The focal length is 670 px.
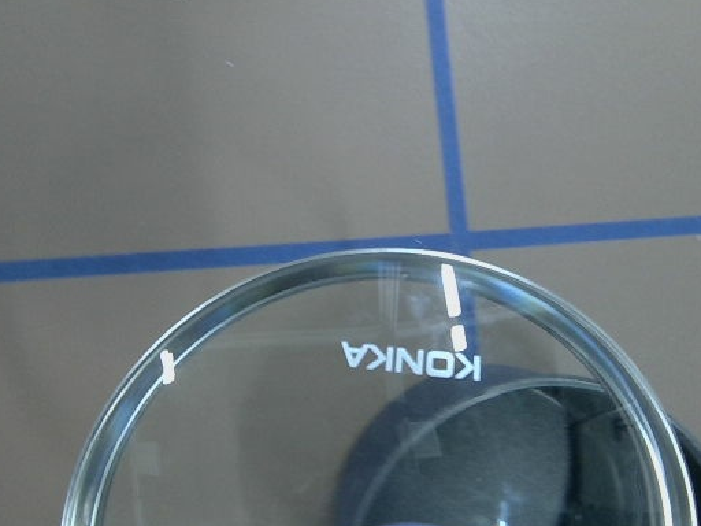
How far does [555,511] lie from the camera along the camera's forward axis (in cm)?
27.5

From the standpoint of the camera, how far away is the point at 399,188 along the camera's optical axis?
36.5 centimetres

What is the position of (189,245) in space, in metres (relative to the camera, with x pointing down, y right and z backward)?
(-0.009, -0.084, -0.360)

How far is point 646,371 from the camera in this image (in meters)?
0.366

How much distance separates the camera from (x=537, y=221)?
367mm

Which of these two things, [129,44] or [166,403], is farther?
[129,44]

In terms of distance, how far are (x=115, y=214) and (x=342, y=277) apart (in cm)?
18.1

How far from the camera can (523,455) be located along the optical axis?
0.278 meters

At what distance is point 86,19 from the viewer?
1.191ft

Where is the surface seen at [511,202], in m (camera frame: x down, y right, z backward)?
(-0.034, 0.089, -0.367)

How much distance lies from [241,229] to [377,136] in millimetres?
88

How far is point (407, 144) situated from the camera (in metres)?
0.366

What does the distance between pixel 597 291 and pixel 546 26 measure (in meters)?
0.152

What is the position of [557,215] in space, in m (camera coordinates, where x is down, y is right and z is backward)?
(-0.027, 0.116, -0.367)

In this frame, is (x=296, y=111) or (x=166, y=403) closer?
(x=166, y=403)

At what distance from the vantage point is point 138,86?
0.363m

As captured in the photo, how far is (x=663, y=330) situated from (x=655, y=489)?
0.583 ft

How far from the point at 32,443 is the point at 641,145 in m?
0.364

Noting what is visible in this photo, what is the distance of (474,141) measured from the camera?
14.45 inches

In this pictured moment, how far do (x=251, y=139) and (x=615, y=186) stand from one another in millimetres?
204
